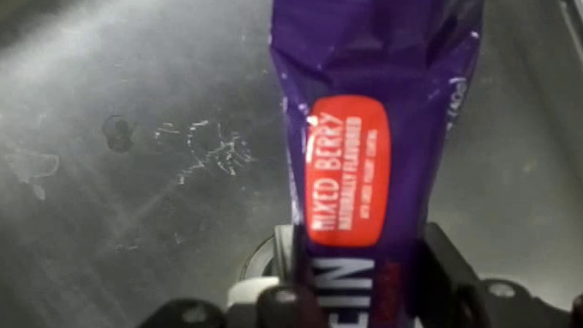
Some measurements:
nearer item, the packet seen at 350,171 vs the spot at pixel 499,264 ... the packet seen at 350,171
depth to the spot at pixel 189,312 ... 120 mm
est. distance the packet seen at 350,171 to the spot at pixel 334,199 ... 8 mm
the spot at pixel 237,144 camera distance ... 385 mm
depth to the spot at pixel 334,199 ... 142 mm
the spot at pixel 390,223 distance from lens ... 145 mm
